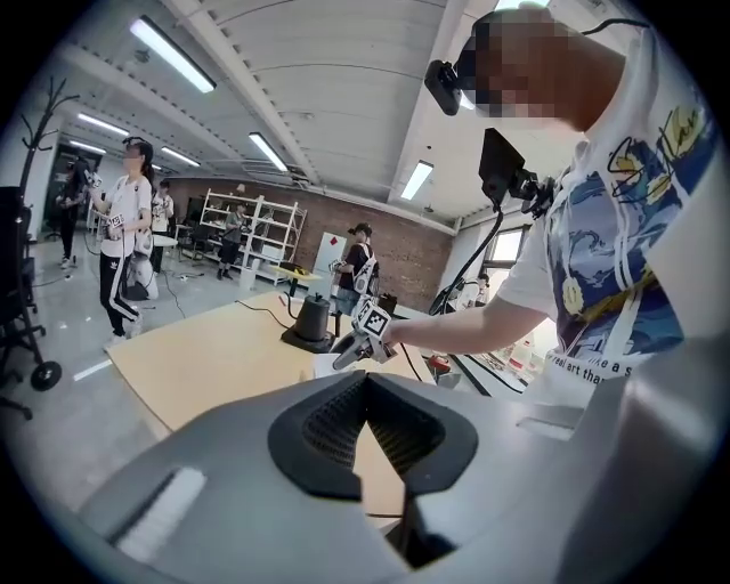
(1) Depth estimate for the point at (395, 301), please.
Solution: Approximately 393 centimetres.
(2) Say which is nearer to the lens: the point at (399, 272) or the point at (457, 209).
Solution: The point at (457, 209).
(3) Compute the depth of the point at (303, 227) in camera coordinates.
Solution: Approximately 404 centimetres.
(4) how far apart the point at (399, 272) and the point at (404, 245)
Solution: Approximately 66 centimetres.
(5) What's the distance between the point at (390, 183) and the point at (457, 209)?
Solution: Approximately 154 centimetres.
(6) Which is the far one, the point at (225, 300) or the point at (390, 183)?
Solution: The point at (390, 183).
